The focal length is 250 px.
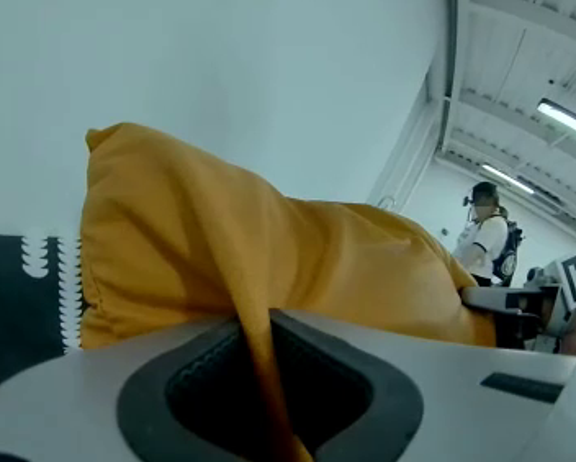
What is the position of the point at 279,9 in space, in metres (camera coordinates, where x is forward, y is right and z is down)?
(0.427, -0.006, -0.501)

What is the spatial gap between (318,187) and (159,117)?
2.500ft

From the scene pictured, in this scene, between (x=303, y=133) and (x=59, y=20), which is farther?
(x=303, y=133)

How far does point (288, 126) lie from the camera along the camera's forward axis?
68.1cm

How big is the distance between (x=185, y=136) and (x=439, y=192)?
5.94m

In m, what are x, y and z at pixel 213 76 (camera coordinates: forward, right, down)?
(0.412, -0.143, -0.305)

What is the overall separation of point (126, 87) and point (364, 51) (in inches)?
35.14

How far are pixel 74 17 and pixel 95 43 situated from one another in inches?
1.95

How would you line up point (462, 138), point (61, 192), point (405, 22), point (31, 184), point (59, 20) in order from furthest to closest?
point (462, 138), point (405, 22), point (61, 192), point (31, 184), point (59, 20)

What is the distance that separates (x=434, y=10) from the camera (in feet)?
4.14

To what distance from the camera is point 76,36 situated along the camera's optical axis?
0.20 meters

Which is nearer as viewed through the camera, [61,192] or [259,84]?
[61,192]

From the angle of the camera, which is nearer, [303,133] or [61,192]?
[61,192]

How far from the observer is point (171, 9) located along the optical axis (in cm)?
27.3

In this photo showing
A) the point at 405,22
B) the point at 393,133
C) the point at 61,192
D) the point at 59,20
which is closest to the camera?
the point at 59,20

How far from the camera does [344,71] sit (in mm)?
765

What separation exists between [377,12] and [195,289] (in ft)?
3.83

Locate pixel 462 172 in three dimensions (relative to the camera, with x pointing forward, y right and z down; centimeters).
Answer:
(511.8, 408.3, -121.3)

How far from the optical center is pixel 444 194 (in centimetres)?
511.1

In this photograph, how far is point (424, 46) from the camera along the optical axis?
53.22 inches

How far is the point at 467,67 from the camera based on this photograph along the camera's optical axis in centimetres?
230.7

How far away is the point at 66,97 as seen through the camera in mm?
235

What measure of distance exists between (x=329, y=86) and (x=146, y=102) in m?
0.62
